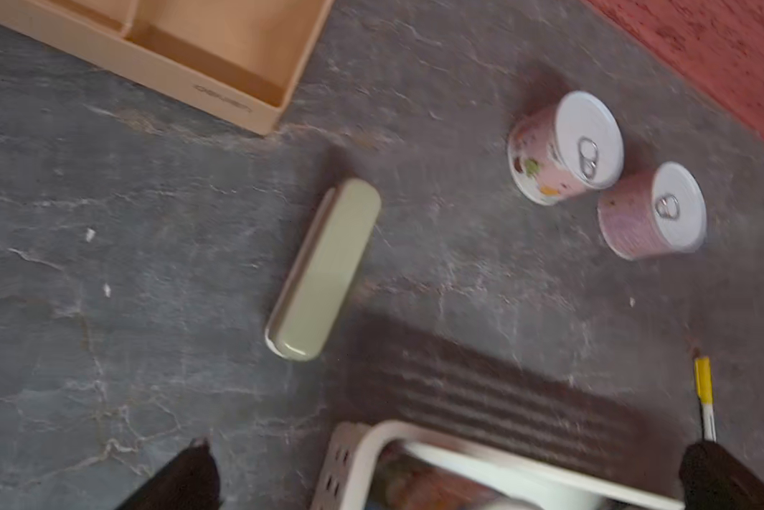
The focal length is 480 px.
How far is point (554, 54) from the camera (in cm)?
48.3
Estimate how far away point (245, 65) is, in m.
0.31
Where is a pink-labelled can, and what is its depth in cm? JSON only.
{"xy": [566, 141], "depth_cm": 37.7}
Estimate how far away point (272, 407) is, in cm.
28.4
